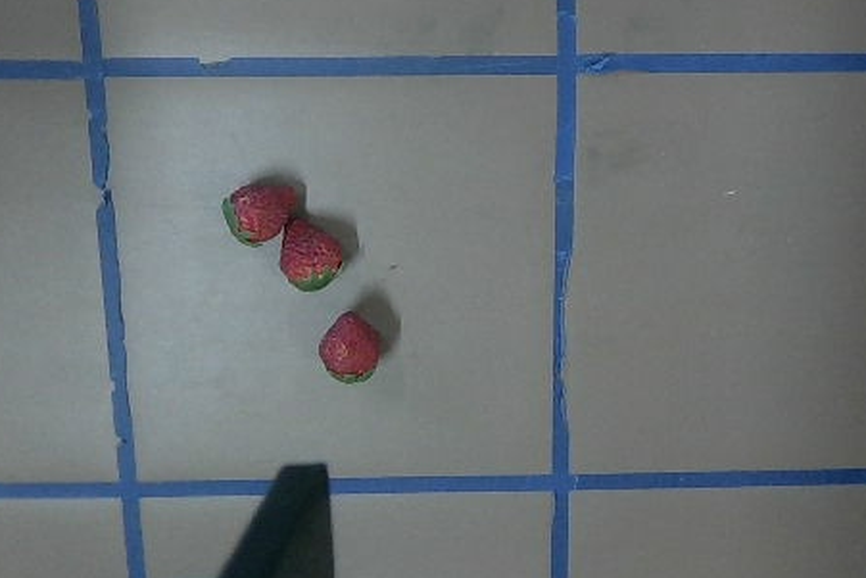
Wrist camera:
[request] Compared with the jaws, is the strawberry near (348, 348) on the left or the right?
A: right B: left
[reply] B
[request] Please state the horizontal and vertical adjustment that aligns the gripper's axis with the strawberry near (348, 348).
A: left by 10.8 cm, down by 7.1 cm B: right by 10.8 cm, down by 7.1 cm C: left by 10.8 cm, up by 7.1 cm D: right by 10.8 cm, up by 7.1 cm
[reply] A
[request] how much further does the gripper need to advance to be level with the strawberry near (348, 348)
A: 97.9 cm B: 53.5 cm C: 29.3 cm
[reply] C
